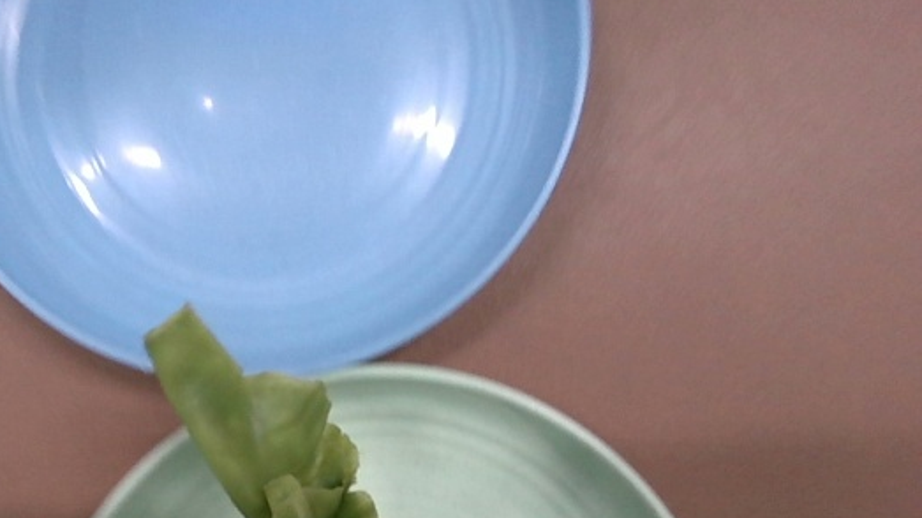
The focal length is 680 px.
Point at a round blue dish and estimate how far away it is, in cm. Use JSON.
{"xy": [293, 125], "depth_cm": 20.7}
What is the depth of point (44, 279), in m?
0.193
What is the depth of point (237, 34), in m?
0.207
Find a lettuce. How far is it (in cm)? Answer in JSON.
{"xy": [284, 466], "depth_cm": 14.2}
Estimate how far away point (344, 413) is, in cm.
19.6
